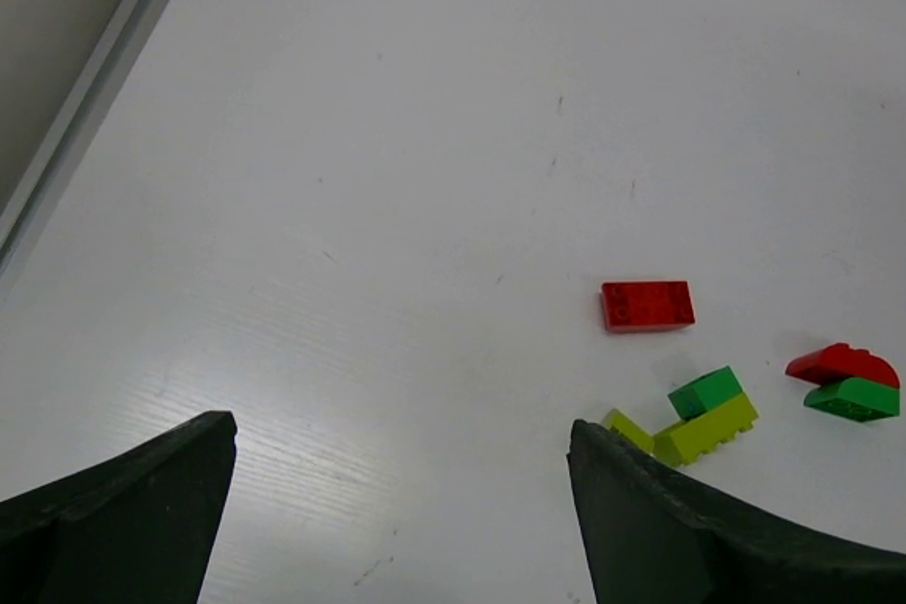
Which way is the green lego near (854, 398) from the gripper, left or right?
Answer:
right
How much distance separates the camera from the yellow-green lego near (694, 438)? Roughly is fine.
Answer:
39 centimeters
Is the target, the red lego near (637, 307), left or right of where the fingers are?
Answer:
right
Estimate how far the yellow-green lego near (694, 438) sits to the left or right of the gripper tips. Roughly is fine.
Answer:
18 centimeters to the right
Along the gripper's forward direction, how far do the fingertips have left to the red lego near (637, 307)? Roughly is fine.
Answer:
21 centimeters
